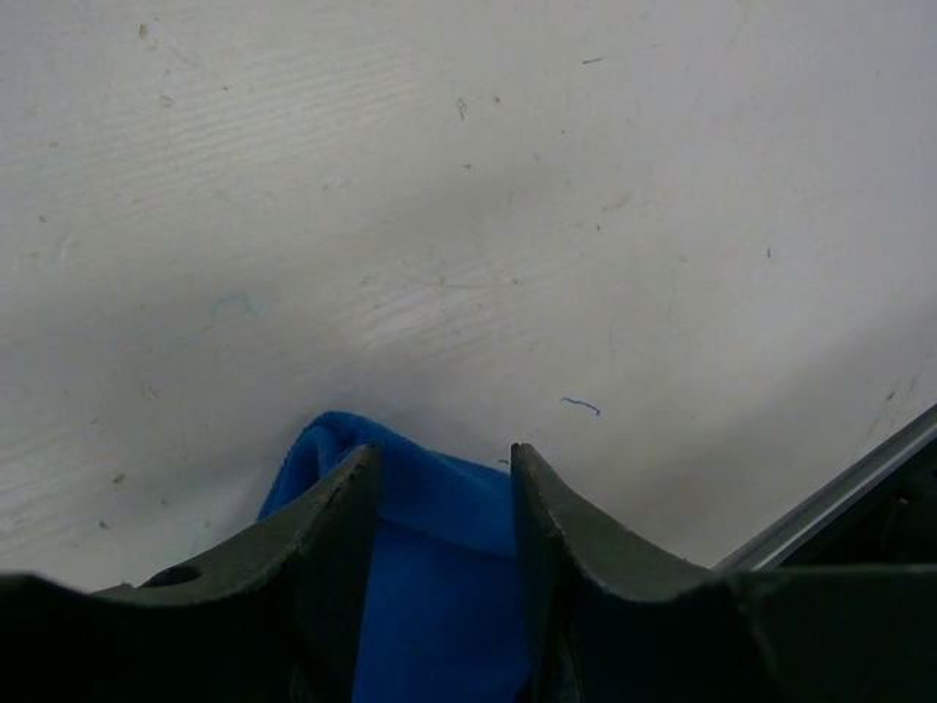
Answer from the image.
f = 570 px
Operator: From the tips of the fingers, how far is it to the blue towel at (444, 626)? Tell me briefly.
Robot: The fingertips are 11.7cm from the blue towel at (444, 626).
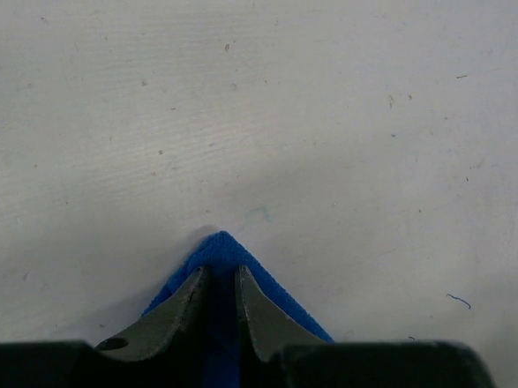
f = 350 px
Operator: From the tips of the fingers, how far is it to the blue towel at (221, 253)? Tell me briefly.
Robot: The fingertips are 1.0cm from the blue towel at (221, 253).
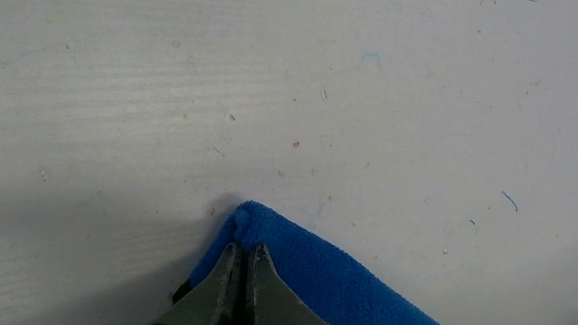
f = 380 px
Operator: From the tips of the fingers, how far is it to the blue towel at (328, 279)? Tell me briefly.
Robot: The fingertips are 3.5cm from the blue towel at (328, 279).
